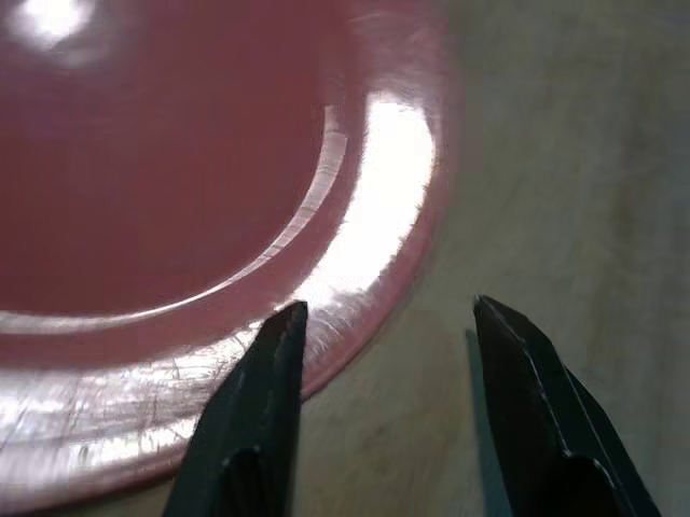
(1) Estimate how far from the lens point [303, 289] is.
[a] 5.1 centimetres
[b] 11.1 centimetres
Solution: [b] 11.1 centimetres
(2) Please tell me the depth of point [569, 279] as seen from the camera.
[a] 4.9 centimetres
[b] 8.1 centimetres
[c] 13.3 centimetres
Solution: [c] 13.3 centimetres
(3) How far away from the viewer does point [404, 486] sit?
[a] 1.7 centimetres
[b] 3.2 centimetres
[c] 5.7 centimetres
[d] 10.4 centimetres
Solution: [d] 10.4 centimetres
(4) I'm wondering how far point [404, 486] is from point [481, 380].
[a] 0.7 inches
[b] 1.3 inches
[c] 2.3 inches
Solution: [b] 1.3 inches
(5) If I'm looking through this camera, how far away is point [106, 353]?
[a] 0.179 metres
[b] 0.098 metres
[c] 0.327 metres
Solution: [b] 0.098 metres
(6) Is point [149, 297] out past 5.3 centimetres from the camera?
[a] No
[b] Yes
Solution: [b] Yes
